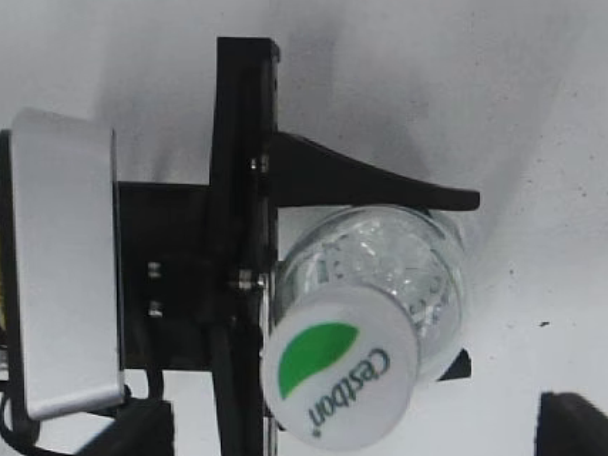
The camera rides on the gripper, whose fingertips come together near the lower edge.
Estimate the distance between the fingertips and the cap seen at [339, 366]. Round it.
2 cm
